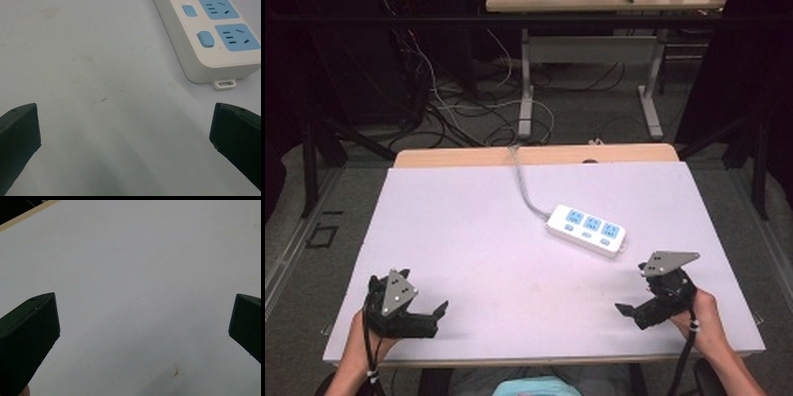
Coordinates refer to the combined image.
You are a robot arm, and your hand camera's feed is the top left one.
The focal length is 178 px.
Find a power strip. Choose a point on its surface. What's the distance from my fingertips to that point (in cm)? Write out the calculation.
Where the fingertips would meet: at (122, 111), depth ≈ 11.2 cm
Power strip: at (218, 37), depth ≈ 16.9 cm
Ahead = object depth - fingertip depth = 16.9 - 11.2 = 5.7 cm
Right of the fingertips ≈ 9.7 cm
Down from the fingertips ≈ -6.7 cm
Distance = √(ahead² + right² + down²) = √(5.7² + 9.7² + (-6.7)²) = 13.1 cm
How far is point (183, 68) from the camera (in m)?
0.182
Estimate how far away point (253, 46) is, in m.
0.165
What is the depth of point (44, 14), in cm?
21.7
